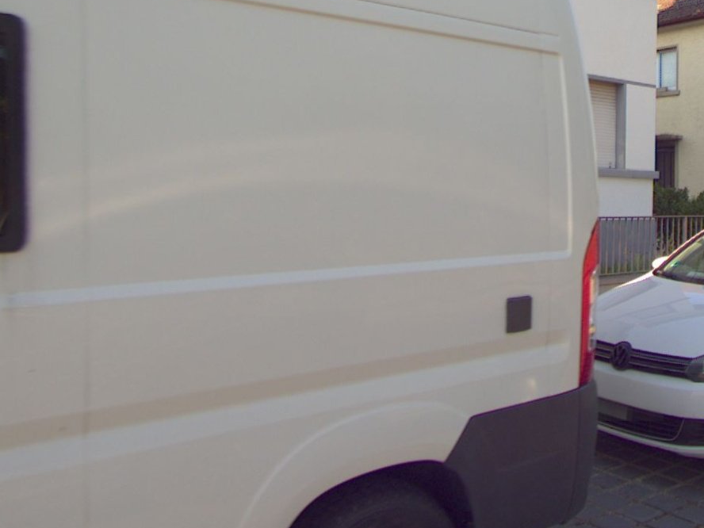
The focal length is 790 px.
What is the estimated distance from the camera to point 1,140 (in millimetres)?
1764

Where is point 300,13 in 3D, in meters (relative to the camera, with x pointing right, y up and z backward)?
(-0.13, 0.66, -2.16)

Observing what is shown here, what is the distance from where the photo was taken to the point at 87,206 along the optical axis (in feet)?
6.18

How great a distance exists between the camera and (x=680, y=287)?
4.65m

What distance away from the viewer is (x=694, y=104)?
23.1m

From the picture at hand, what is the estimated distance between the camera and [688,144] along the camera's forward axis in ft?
76.9

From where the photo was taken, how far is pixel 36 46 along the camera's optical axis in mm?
1787

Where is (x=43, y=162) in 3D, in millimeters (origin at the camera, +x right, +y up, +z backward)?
(-624, 211, -1769)

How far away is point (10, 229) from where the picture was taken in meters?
1.73

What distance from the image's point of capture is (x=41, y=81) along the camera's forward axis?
5.84ft

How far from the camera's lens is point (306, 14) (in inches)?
85.0
